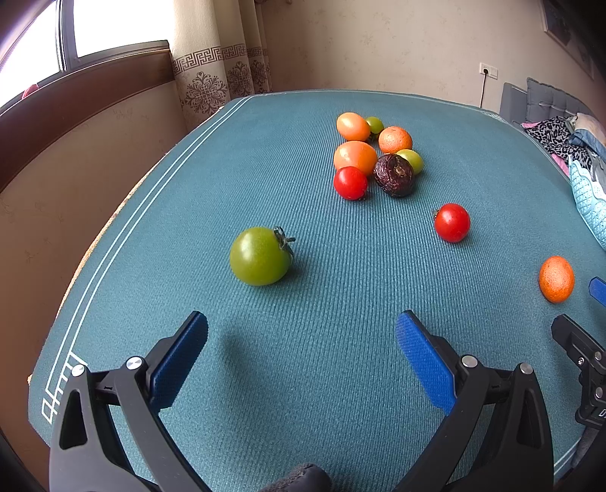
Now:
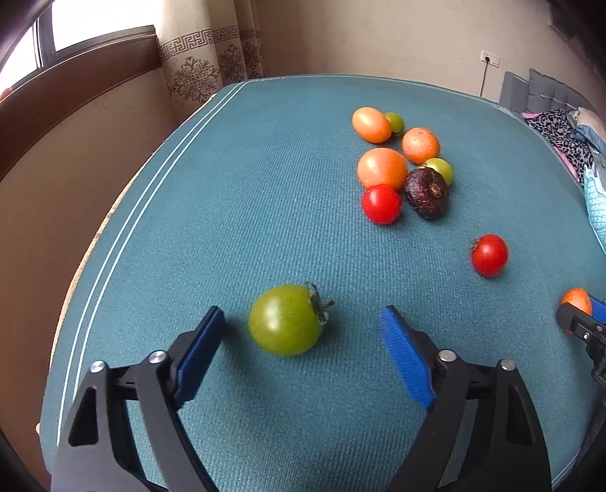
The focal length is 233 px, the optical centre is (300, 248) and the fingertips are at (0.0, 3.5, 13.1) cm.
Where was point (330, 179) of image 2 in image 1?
[312, 169]
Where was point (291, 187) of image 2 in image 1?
[279, 176]
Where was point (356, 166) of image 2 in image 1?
[333, 157]
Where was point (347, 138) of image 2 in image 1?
[331, 139]
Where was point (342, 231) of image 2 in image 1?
[317, 204]
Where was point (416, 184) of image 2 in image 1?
[380, 166]
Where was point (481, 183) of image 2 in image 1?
[454, 172]
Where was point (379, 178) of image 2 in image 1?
[349, 163]
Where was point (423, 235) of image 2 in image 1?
[390, 209]
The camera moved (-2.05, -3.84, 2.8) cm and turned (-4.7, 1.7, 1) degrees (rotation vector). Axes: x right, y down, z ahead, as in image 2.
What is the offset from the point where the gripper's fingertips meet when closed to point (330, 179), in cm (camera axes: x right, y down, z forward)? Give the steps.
Same point in image 1: (312, 169)
Lens distortion: small
Corrected for the turn = (312, 169) rotated by (4.7, -1.7, -1) degrees = (304, 147)
Parallax in y = 147 - 179 = -32 px
Pixels from centre = 147 - 248 = -101 px
Depth = (focal length * move down - pixels from centre * move ahead) / parallax = (233 * (-3.84) - (-101) * 2.8) / (-32) = (-894.72 - (-282.8)) / (-32) = -611.92 / (-32) = 19.1 cm
Right of the camera = (x - centre x) * depth / focal length = (330 - 300) * 19.1 / 233 = 2.5 cm
Down from the camera = (y - centre y) * depth / focal length = (179 - 248) * 19.1 / 233 = -5.7 cm
From the fingertips = (right, down, depth) - fingertips = (2.5, -5.7, 19.1) - (0.0, 3.5, 13.1) = (2.5, -9.2, 6.0) cm
If I closed now, would that point be between the fingertips? no
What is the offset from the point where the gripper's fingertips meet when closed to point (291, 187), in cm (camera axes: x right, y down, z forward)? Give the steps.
Same point in image 1: (279, 176)
Lens distortion: too large to triangulate
Depth by eye: about 18.1 cm
Right of the camera = (x - centre x) * depth / focal length = (291 - 300) * 18.1 / 233 = -0.7 cm
Down from the camera = (y - centre y) * depth / focal length = (187 - 248) * 18.1 / 233 = -4.7 cm
From the fingertips = (right, down, depth) - fingertips = (-0.7, -4.7, 18.1) - (0.0, 3.5, 13.1) = (-0.7, -8.2, 5.0) cm
If I closed now, would that point be between the fingertips? no
